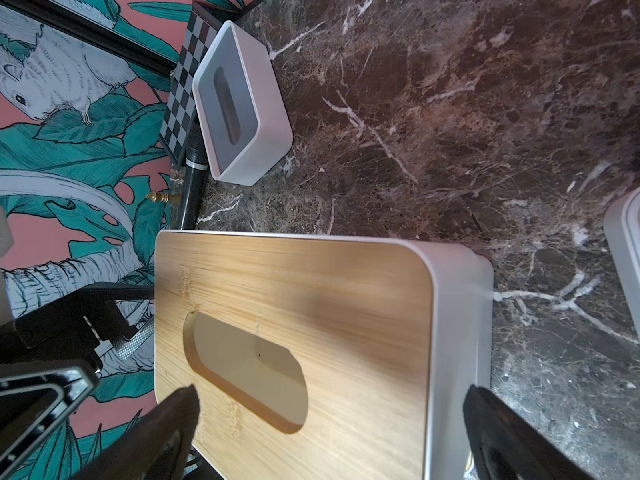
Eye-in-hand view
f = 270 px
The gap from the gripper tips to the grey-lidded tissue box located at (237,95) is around 15.4 inches.
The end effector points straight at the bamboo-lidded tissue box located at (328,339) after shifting 0.0 inches left and 0.4 inches up.
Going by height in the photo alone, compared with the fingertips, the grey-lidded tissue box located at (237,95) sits higher.
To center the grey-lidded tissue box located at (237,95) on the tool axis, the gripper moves 5.1 inches left and 3.8 inches up.
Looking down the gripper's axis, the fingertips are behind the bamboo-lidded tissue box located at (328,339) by 0.6 inches.
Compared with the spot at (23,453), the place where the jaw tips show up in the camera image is higher.
